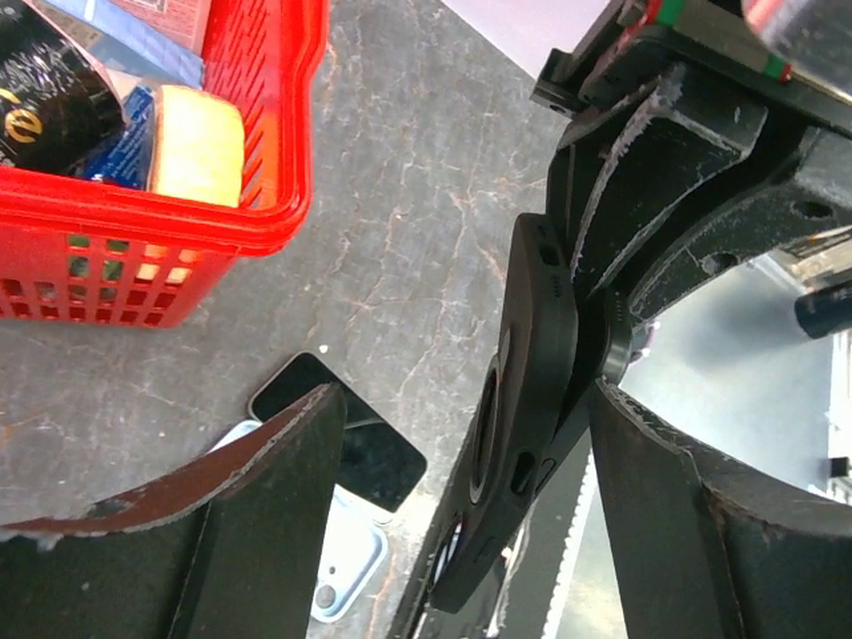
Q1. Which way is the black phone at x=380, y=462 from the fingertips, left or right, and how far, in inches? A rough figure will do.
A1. 3 in to the left.

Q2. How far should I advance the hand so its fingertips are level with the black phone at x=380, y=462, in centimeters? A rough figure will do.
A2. 13 cm.

